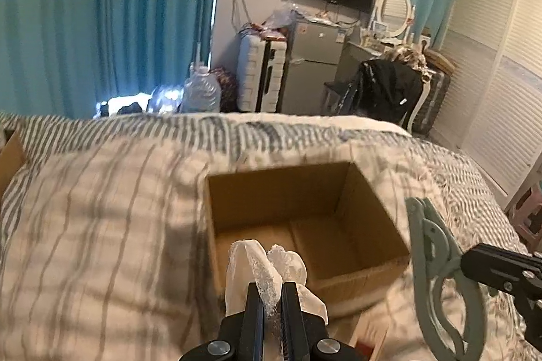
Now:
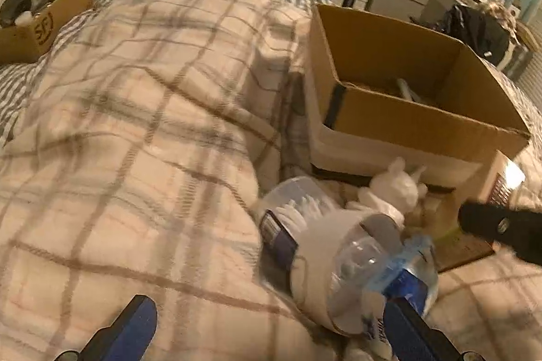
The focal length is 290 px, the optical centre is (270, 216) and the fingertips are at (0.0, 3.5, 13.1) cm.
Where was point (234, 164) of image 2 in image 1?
[164, 355]
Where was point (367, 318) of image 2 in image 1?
out of view
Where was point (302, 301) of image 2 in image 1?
out of view
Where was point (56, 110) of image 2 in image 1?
[31, 328]
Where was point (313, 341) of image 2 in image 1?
out of view
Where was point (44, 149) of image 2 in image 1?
[33, 360]
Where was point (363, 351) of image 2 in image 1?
out of view
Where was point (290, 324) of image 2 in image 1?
out of view
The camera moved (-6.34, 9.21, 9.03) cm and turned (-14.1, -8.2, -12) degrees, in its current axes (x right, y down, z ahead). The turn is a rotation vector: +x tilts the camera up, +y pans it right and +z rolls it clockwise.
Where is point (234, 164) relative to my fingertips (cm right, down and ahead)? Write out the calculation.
Match in image 1: (164, 355)
Lens distortion: too large to triangulate
Depth by eye ≈ 21.4 cm
Right of the camera = (x - centre x) · depth / focal length = (234 - 270) · 21.4 / 290 = -2.7 cm
Down from the camera = (y - centre y) · depth / focal length = (164 - 216) · 21.4 / 290 = -3.8 cm
Offset = (right, down, depth) - fingertips = (-2.7, -3.8, 21.4) - (0.0, 3.5, 13.1) = (-2.7, -7.3, 8.3) cm
Between the fingers? no
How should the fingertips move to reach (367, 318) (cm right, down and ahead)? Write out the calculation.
Match in image 1: out of view, so can't triangulate
Depth by eye ≈ 16.0 cm
Right of the camera ≈ 5.8 cm
Down from the camera ≈ 6.1 cm
Offset = (right, down, depth) - fingertips = (5.8, 6.1, 16.0) - (0.0, 3.5, 13.1) = (5.8, 2.6, 2.9) cm
Between the fingers? no
